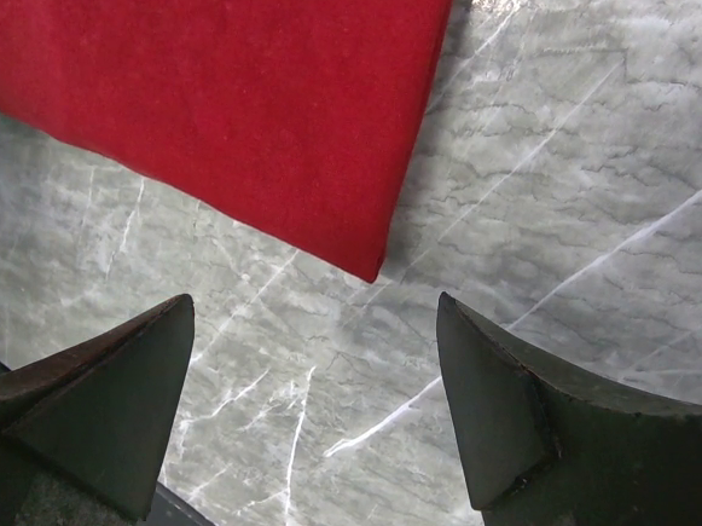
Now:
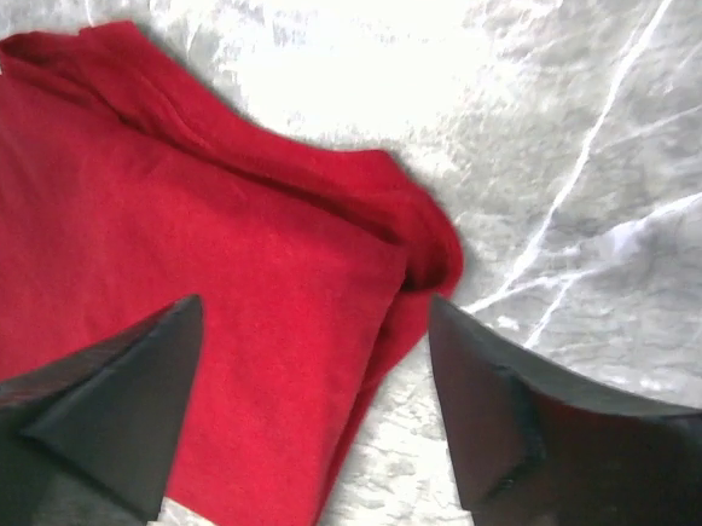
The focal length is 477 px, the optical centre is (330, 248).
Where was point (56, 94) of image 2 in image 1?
out of view
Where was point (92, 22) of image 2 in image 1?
out of view
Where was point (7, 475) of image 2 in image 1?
on the gripper
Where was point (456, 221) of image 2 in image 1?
out of view
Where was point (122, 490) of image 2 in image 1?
on the gripper
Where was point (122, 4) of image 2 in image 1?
out of view
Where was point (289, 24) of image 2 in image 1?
out of view
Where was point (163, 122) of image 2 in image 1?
out of view
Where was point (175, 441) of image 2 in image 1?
on the gripper
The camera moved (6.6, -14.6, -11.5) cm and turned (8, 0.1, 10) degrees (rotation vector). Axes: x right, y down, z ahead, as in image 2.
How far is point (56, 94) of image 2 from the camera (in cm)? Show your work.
Match in image 1: out of view, so can't triangulate
Estimated depth ~ 24.9 cm
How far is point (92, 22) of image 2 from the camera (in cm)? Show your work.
Match in image 1: out of view, so can't triangulate
Estimated depth ~ 24.9 cm
